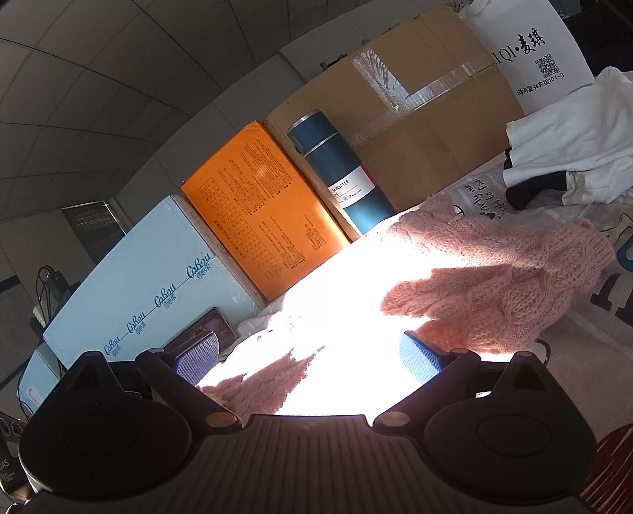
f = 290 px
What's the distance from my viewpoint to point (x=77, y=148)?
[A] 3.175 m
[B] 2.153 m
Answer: [B]
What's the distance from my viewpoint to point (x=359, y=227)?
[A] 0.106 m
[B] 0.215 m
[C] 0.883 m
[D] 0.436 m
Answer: [D]
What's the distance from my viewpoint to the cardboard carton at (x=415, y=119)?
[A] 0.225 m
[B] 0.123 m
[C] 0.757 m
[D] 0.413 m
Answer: [D]
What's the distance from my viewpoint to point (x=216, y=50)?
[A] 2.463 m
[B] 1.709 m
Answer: [A]
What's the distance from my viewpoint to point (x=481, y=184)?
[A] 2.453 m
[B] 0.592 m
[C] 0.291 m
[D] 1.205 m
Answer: [C]
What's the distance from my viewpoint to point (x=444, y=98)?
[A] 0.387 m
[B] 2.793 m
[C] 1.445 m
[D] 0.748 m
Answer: [A]
